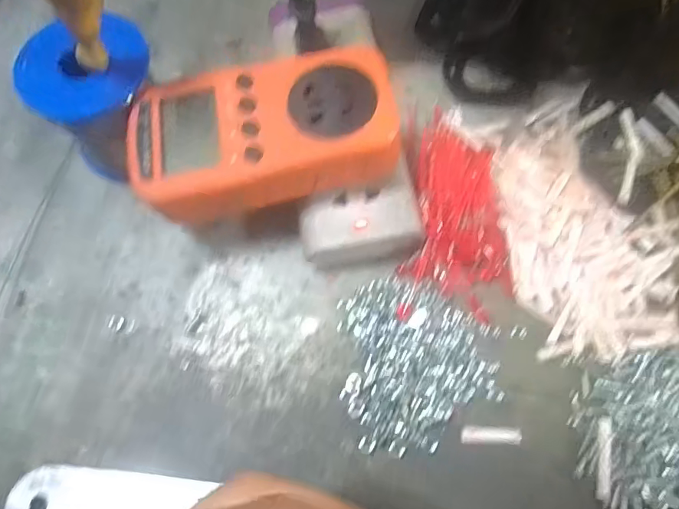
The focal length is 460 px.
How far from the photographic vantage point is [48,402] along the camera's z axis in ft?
0.774

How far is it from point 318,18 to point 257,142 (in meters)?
0.111

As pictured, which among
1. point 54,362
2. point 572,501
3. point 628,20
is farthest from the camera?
point 628,20

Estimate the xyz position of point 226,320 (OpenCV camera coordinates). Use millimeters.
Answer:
(-60, 35, 248)

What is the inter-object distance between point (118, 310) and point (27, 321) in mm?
48

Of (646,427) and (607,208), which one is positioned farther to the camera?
(607,208)

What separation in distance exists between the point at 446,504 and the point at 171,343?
0.157 m

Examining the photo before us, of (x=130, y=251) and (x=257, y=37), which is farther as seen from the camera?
(x=257, y=37)

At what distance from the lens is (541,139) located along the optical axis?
0.274 metres

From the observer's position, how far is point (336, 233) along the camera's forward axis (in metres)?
0.235

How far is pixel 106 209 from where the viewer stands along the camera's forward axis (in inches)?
10.68

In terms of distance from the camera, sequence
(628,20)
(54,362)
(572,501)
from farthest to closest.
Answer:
(628,20) → (54,362) → (572,501)

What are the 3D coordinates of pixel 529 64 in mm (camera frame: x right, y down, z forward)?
(122, -121, 297)

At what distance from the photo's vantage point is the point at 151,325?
24.7 cm

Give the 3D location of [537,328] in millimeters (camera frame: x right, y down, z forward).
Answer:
(102, 38, 239)

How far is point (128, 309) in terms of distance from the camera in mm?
251

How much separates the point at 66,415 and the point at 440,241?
0.210 m

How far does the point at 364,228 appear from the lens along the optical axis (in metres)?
0.234

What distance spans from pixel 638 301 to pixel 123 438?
267 mm

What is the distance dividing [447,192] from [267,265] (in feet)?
0.352

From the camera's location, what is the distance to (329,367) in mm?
237

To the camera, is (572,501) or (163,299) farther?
(163,299)

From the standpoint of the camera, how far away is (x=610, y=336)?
0.230m
